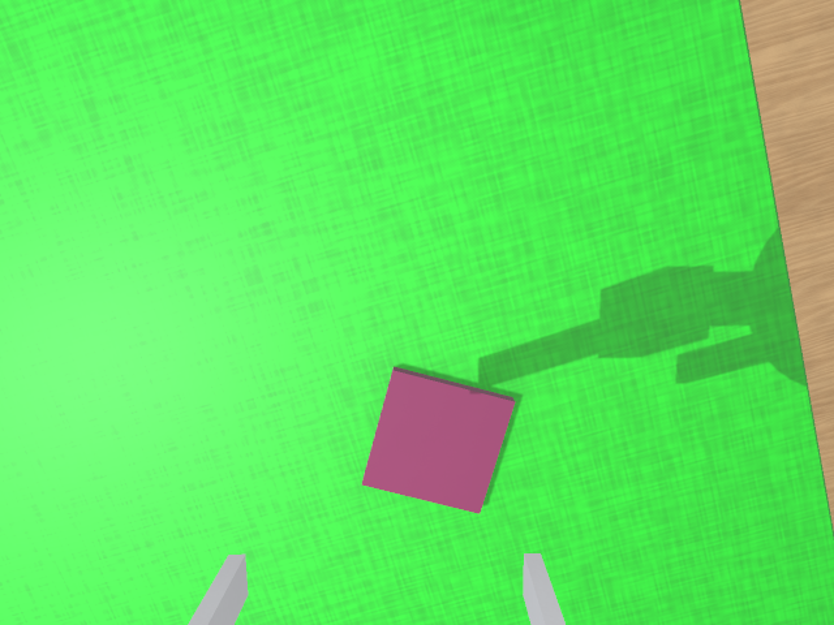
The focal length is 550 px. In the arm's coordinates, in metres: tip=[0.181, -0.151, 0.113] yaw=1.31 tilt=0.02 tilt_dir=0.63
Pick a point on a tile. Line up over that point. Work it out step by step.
Tile: pixel (437, 440)
Spot straight below the gripper: (396, 424)
Gap right in the image: about 0.017 m
Gap up in the image: about -0.007 m
Image right, in the arm's axes = (cos(yaw), sin(yaw)) = (cos(1.31), sin(1.31)) = (0.258, 0.966)
Image up, in the arm's axes = (-sin(yaw), cos(yaw)) = (-0.966, 0.258)
Move = gap right * image right + gap up * image up = 0.017 * (0.258, 0.966) + (-0.007) * (-0.966, 0.258) = (0.011, 0.015) m
Goal = tip + move = (0.181, -0.151) + (0.011, 0.015) = (0.192, -0.136) m
Distance to move = sqrt(0.011^2 + 0.015^2) = 0.019 m
Lined up to begin with (within 0.02 m)? 0.019 < 0.02, so yes
